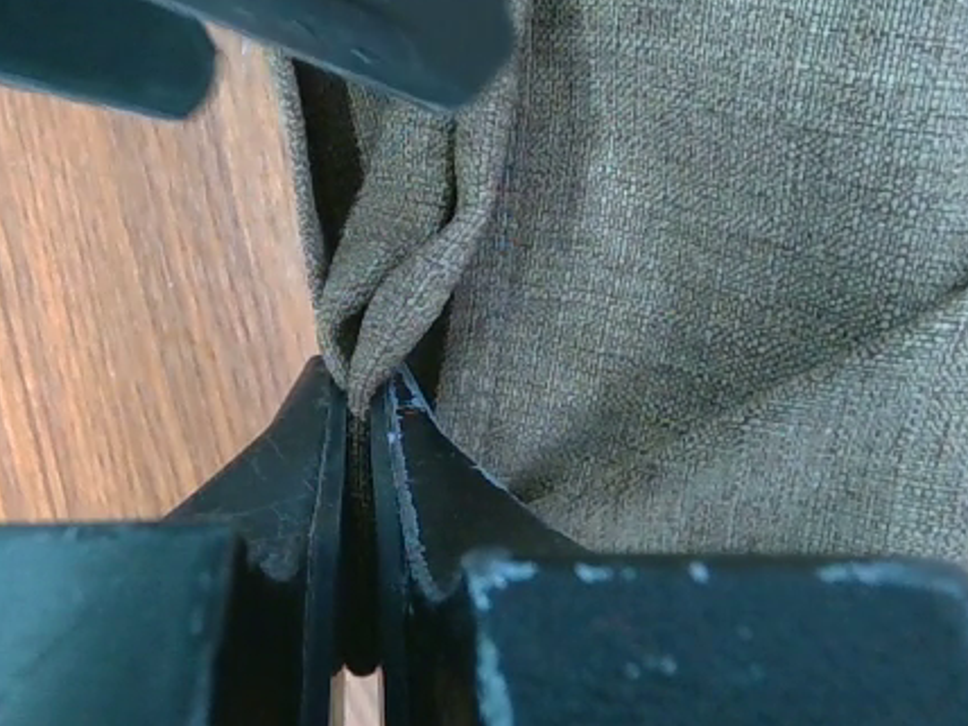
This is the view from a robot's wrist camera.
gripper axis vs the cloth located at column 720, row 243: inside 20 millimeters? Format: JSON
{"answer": false}

